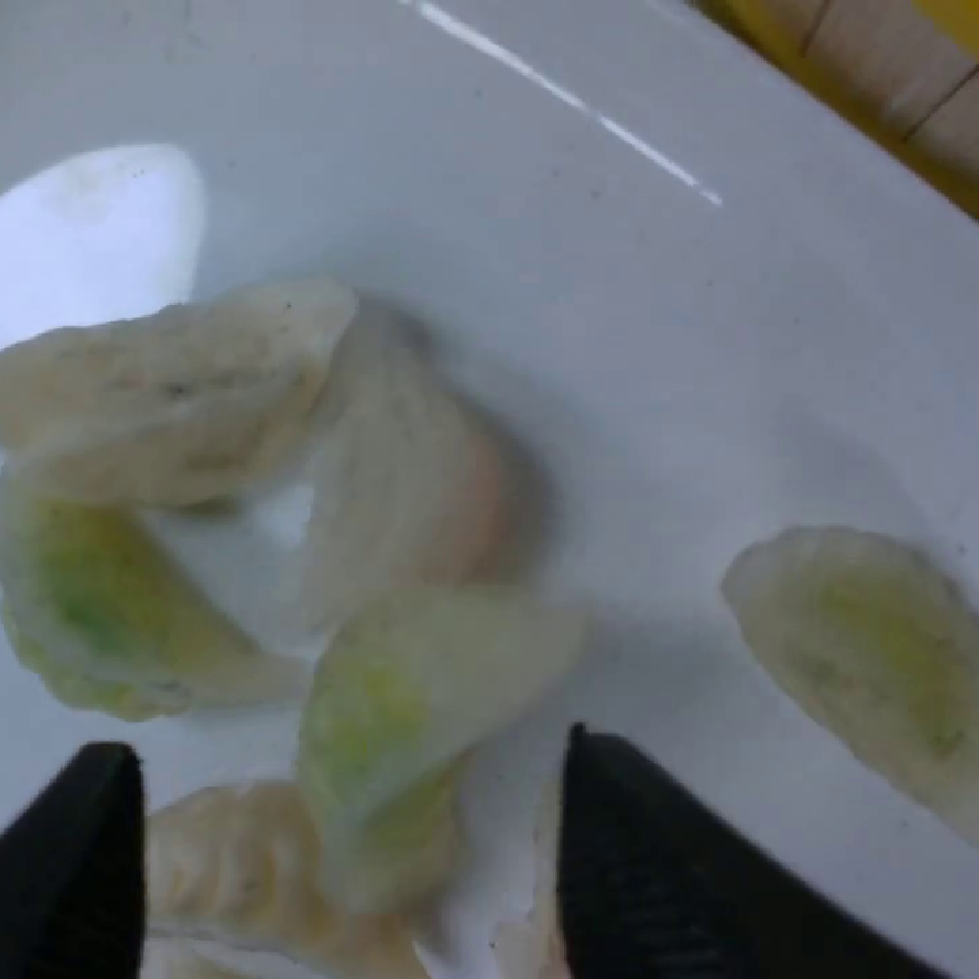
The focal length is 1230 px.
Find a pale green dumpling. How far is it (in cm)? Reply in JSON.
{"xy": [446, 657], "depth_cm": 18.4}
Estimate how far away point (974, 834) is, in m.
0.176
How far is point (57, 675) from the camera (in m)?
0.199
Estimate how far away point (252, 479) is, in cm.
19.4
